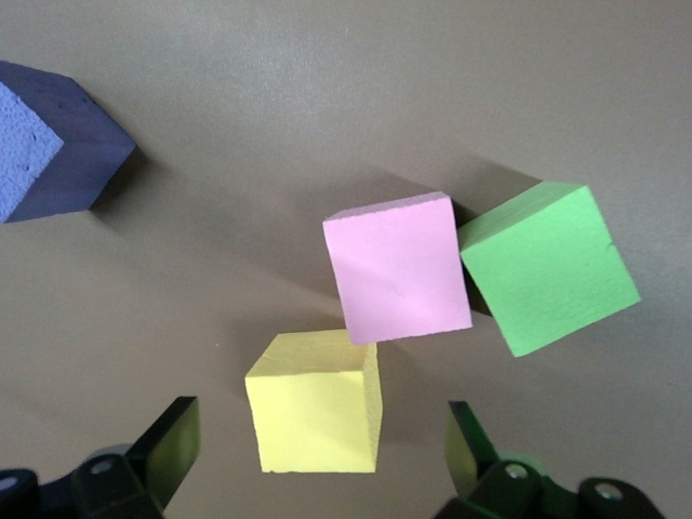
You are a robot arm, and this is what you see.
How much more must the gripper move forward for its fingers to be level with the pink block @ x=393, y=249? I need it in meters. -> roughly 0.037m
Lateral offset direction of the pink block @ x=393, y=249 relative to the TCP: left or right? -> right
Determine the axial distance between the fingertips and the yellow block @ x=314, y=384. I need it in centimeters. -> roughly 5.2cm
